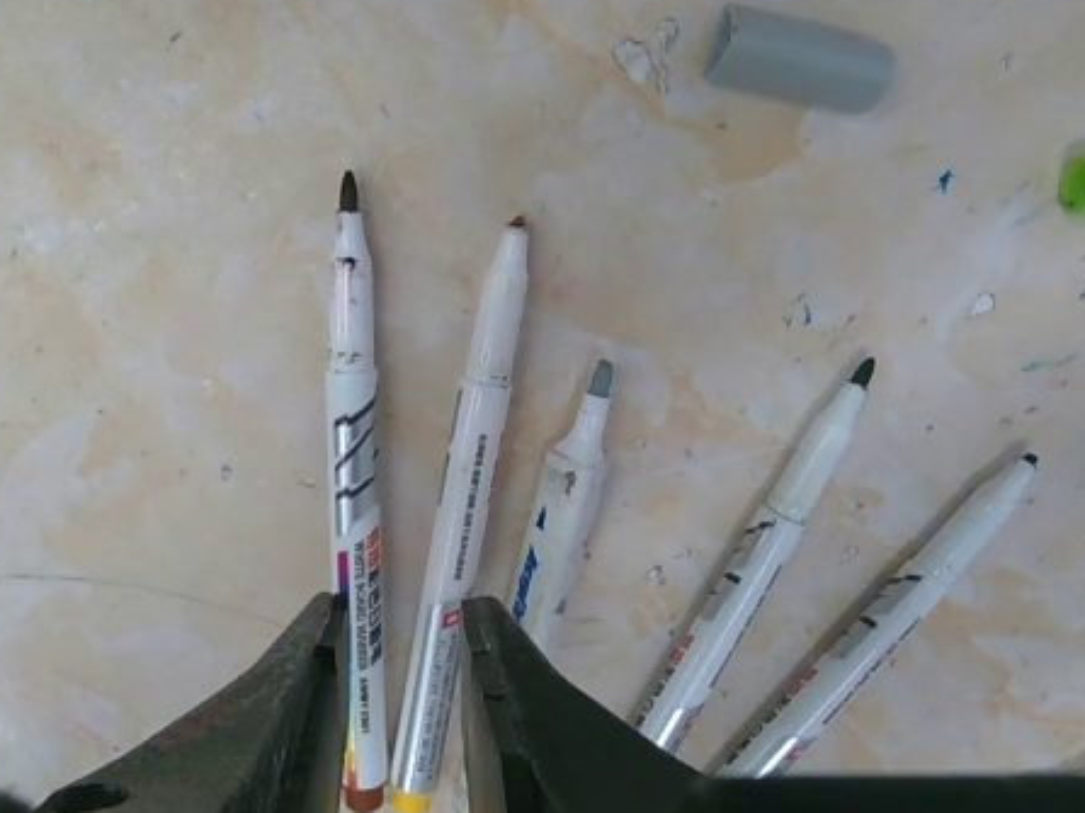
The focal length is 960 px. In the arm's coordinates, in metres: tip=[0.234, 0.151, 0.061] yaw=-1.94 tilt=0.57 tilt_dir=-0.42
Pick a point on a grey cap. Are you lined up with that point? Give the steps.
Grey cap: pixel (799, 59)
Spot straight below the gripper: (403, 502)
Gap right in the picture ≈ 0.068 m
Gap up in the picture ≈ 0.085 m
Picture right, in the arm's axes = (cos(yaw), sin(yaw)) = (cos(-1.94), sin(-1.94)) = (-0.361, -0.933)
Picture up, in the arm's axes = (-sin(yaw), cos(yaw)) = (0.933, -0.361)
Move = gap right × picture right + gap up × picture up = 0.068 × (-0.361, -0.933) + 0.085 × (0.933, -0.361) = (0.055, -0.094) m
Target = tip + move = (0.234, 0.151) + (0.055, -0.094) = (0.289, 0.057) m
Length of the move = √(0.055² + (-0.094)²) = 0.109 m
Lined up (within 0.02 m)? 0.109 ≥ 0.02, so no
